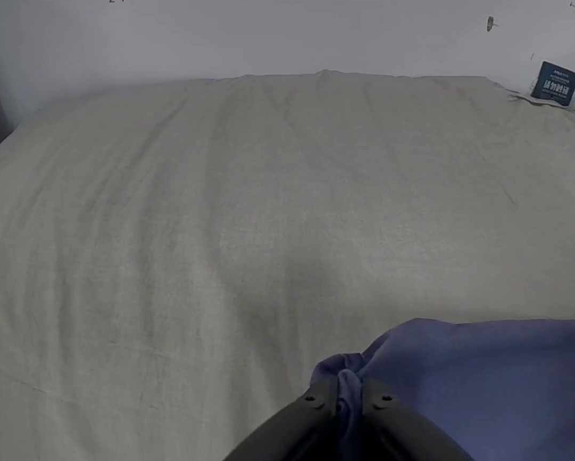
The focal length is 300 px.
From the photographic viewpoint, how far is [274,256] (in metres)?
0.285

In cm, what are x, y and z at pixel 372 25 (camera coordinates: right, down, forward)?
(18.3, -51.4, 62.1)

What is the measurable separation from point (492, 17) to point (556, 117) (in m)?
0.318

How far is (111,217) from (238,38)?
575mm

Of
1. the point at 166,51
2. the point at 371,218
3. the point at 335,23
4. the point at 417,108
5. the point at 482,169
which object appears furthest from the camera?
the point at 166,51

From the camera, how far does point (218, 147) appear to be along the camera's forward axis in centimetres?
42.6

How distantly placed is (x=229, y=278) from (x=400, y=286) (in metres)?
0.155

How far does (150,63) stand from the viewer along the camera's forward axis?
28.36 inches

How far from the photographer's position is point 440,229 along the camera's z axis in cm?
29.3

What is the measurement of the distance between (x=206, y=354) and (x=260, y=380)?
0.049 m

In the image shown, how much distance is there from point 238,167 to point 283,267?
17.2 cm

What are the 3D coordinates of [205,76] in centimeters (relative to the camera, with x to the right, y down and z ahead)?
(-23.8, -41.3, 74.7)

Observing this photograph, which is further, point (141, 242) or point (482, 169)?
point (482, 169)

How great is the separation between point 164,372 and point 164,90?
0.643 metres

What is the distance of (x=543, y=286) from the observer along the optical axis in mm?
230

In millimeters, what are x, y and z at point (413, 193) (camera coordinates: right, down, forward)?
(148, -45, 334)

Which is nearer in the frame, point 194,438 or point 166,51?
point 194,438

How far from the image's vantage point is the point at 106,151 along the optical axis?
0.462m

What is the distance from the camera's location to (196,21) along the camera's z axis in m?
0.639

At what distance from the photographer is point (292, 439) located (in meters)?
0.067

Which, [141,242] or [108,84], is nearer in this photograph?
[141,242]

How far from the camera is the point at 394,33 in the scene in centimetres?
62.7

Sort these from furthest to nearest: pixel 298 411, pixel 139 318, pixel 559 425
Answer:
pixel 139 318 → pixel 559 425 → pixel 298 411
